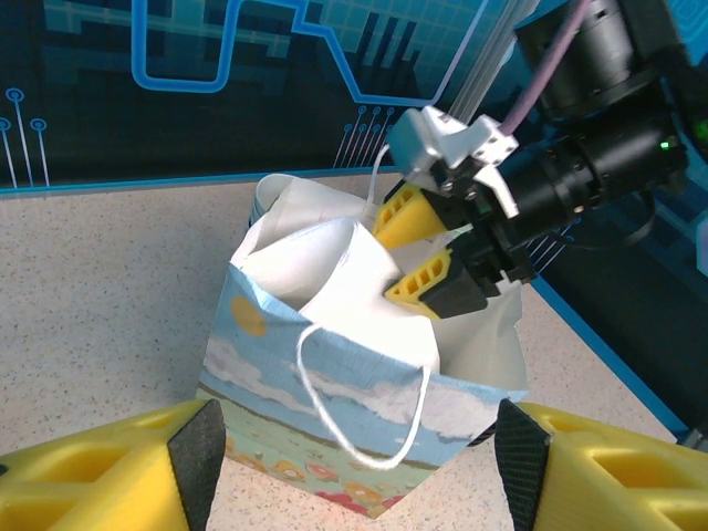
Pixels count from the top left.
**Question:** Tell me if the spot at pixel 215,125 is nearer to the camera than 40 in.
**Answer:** yep

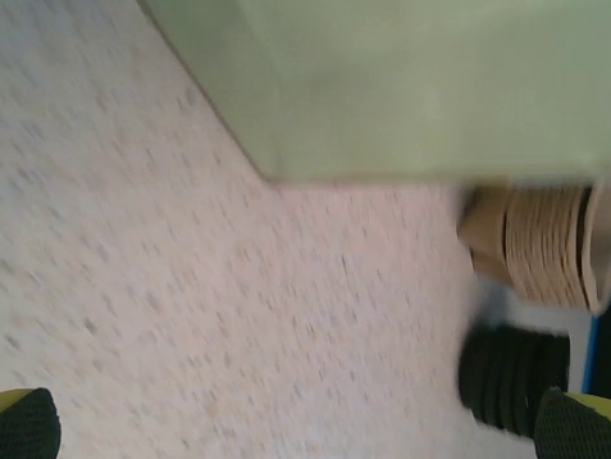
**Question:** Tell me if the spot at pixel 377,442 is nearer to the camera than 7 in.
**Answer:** nope

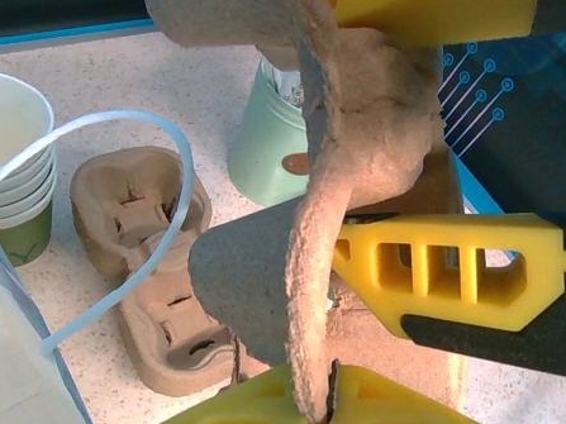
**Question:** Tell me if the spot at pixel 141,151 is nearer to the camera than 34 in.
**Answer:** yep

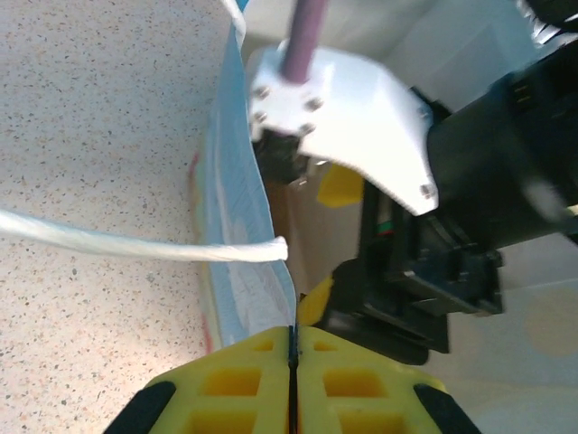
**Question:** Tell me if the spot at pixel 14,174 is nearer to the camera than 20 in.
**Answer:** yep

